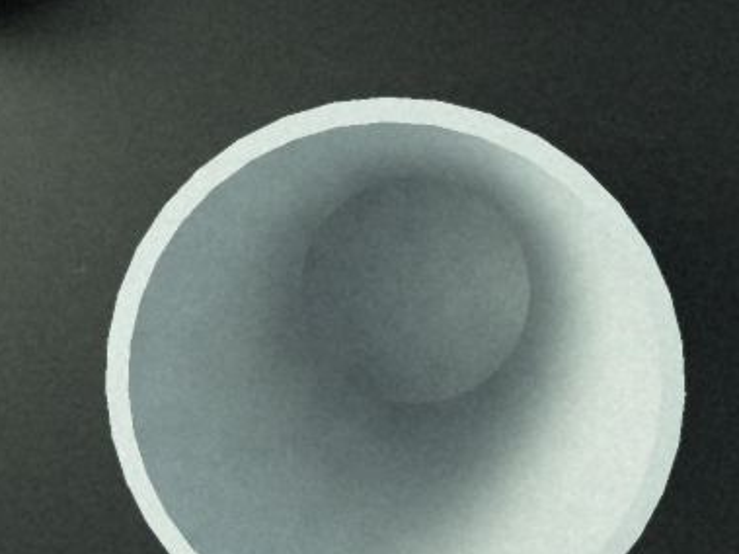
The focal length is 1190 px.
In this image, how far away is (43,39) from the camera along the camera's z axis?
0.247 m

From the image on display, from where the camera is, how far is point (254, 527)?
17.6 centimetres

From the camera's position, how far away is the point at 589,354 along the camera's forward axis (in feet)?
0.624

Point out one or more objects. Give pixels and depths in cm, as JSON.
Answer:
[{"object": "cup", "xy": [394, 381], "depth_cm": 24.7}]

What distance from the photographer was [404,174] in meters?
0.233

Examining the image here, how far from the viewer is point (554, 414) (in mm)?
200

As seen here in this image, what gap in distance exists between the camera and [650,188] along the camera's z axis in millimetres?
242

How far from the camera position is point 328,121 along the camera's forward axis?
15.1cm

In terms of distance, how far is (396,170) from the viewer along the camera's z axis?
0.223 metres
